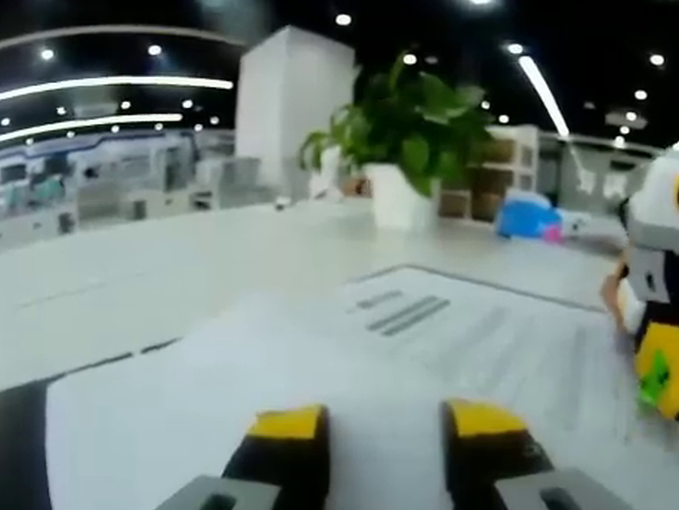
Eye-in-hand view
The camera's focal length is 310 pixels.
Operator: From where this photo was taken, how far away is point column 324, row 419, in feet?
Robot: about 0.3 ft
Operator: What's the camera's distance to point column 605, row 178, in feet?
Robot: about 12.8 ft
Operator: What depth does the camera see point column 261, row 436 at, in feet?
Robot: about 0.3 ft
